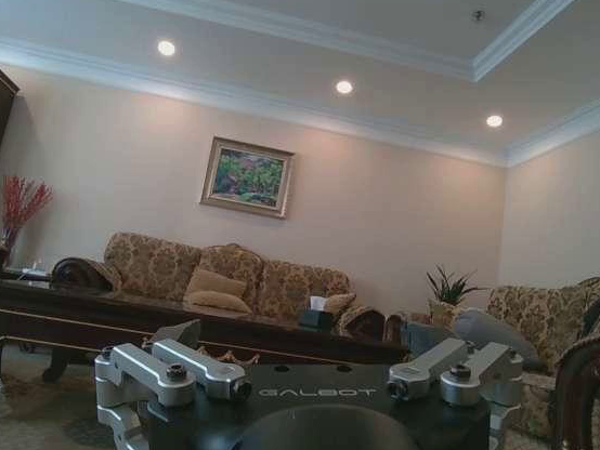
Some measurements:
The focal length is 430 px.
Work out how far point 63,394 is from the camera's viewpoint. In m, please. Roughly is fine. Answer in a sentence. Answer: From the look of it, point 63,394 is 2.0 meters from the camera.
Distance from camera to point 203,269: does it exceed 2 meters? (yes/no) Answer: Yes
Measure point 63,394 to point 493,308, straight line. In m, please. Roughly is fine. Tell me briefly. Answer: The distance separating point 63,394 and point 493,308 is roughly 2.6 meters.
What depth would a depth sensor at the camera report for point 108,306? In m, please. Roughly is fine. Tell me briefly. Answer: The picture puts point 108,306 at a depth of 1.6 meters.
Report the depth value at point 35,158. In m, please. Roughly is fine. Answer in a sentence. Answer: The estimated depth of point 35,158 from the camera is 3.6 meters.
which of point 297,314 and point 493,308 does the camera see from farther away
Answer in a sentence. Answer: Of point 297,314 and point 493,308, the one with the larger depth is point 297,314.
please estimate depth for point 318,149
In m, please. Roughly is fine. Tell me briefly. Answer: The depth of point 318,149 is 4.1 meters.
